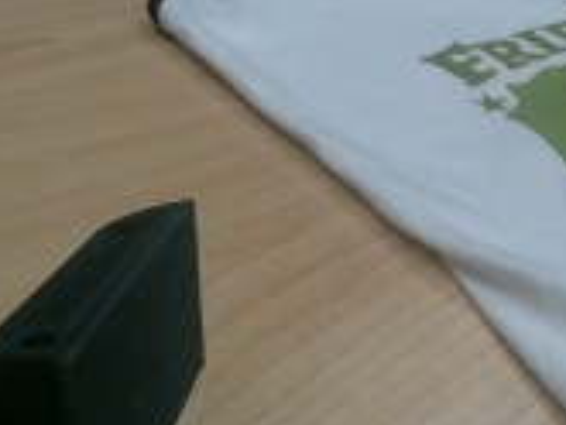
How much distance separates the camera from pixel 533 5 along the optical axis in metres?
0.318

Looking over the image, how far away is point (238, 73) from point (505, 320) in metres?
0.132

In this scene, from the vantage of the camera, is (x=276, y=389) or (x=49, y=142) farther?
(x=49, y=142)

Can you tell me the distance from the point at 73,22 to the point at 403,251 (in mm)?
180

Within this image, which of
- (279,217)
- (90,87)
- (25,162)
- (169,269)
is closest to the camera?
(169,269)

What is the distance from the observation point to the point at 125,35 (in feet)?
0.971

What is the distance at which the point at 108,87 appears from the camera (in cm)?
26.3

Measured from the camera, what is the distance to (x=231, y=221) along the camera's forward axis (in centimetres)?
20.5

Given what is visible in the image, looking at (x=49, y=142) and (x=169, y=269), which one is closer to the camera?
(x=169, y=269)

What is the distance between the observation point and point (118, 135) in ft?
0.783

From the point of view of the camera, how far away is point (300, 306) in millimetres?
179

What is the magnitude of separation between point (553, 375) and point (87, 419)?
0.114 m

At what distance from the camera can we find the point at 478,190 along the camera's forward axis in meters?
0.208

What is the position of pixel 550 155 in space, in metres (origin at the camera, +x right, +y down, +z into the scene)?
(0.083, -0.018, 0.223)

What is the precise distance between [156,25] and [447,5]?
0.123 metres

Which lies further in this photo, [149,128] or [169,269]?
[149,128]

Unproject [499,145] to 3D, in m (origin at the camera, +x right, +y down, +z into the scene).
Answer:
(0.068, -0.021, 0.228)

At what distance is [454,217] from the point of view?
195 mm

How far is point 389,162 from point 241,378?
0.280 ft

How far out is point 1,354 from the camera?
0.221 feet

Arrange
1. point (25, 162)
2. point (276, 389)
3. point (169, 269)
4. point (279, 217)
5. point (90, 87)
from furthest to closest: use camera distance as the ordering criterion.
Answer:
1. point (90, 87)
2. point (25, 162)
3. point (279, 217)
4. point (276, 389)
5. point (169, 269)

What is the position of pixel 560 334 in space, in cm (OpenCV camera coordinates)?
(6.2, 2.7, 16.1)

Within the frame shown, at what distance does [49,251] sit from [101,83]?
87 mm
